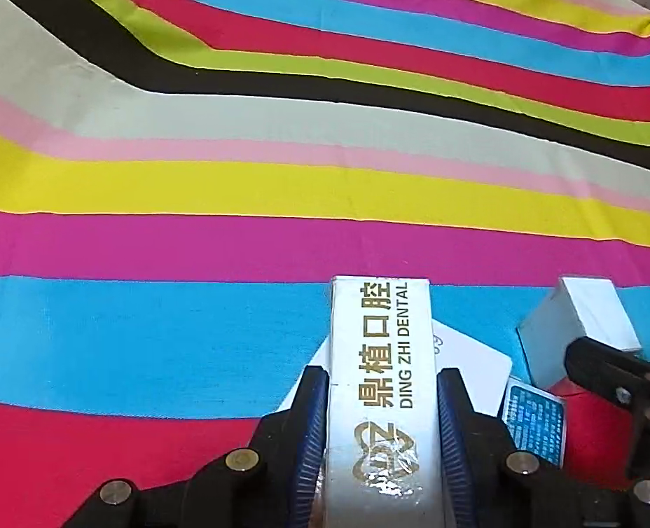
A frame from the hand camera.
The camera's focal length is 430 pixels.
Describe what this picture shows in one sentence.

A black gripper is around a long white box with gold lettering, with a few other small items nearby on a brightly striped cloth.

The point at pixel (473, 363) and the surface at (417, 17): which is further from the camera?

the surface at (417, 17)

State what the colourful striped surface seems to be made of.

Woven fabric

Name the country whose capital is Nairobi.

Kenya

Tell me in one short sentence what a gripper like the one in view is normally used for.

It is used for grasping and moving objects.

